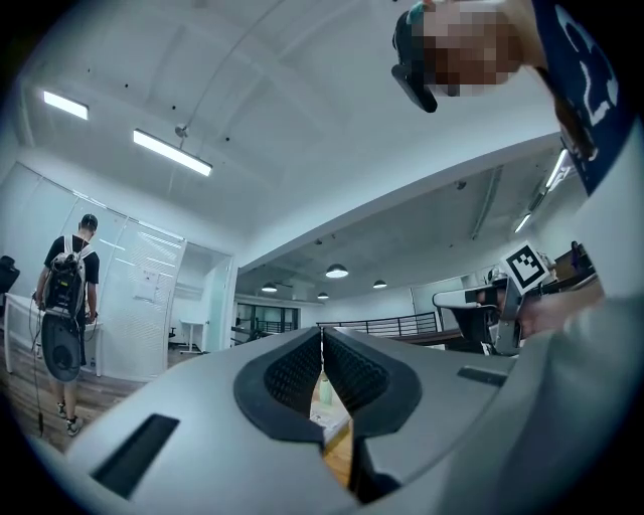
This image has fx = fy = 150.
1. Find the real distance, not the image one, between the point at (368, 149) and the point at (318, 209).
About 0.99 m.
2. the point at (368, 149) or the point at (393, 211) nearer to camera
The point at (368, 149).
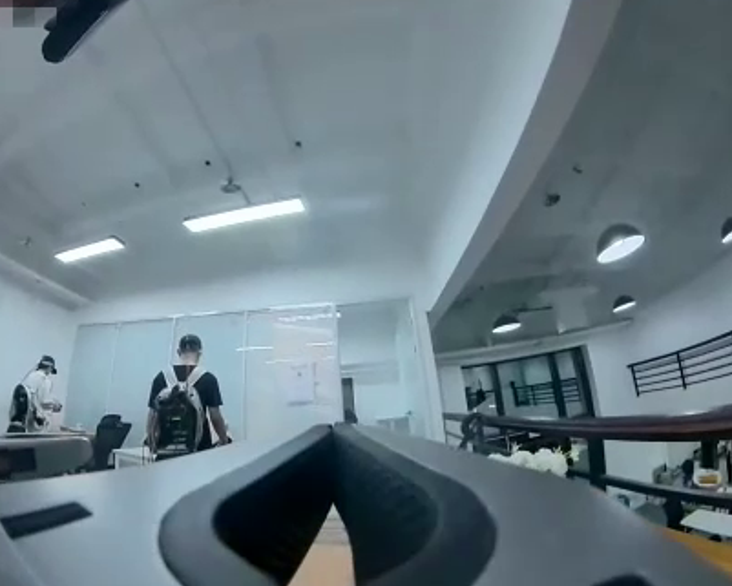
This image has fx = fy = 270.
3. Find the real distance, not the image one, between the point at (544, 185) and the point at (418, 52).
About 2.22 m.
4. the point at (486, 83) or the point at (544, 185) nearer to camera
The point at (486, 83).
